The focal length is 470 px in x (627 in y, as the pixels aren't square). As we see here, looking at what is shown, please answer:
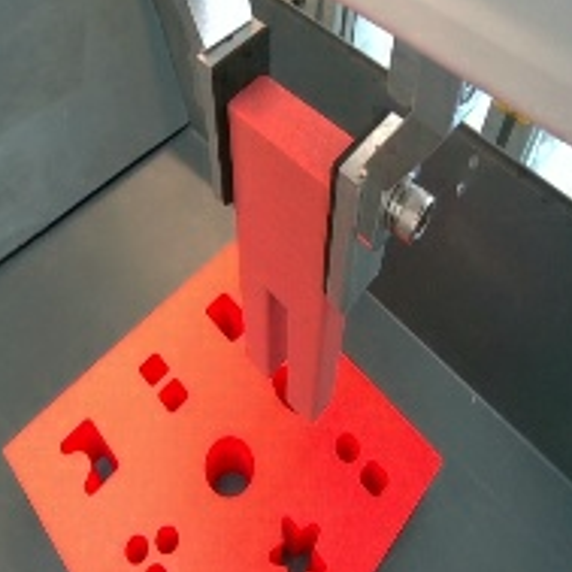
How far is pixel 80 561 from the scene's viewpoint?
29.1 cm

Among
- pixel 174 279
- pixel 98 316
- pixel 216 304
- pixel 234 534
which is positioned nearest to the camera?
pixel 234 534

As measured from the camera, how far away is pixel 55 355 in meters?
0.42

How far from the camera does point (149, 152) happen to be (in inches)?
22.08

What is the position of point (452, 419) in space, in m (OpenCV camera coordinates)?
(0.148, 0.089, 0.420)

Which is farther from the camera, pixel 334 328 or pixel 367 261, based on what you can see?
pixel 334 328

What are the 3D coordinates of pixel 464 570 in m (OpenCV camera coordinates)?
(0.137, 0.164, 0.357)

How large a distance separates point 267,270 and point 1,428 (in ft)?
1.11

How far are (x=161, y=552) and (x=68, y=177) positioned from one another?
33.2 cm

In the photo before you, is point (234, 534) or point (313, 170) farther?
point (234, 534)

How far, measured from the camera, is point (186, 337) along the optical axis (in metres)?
0.38

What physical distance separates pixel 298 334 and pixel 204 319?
0.24m

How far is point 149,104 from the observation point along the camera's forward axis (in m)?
0.56

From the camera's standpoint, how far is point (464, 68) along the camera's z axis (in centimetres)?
7.3

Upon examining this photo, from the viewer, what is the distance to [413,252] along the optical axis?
1.412ft

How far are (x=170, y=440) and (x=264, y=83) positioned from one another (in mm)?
249

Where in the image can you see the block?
[219,497]

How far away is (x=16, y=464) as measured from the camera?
0.32 meters
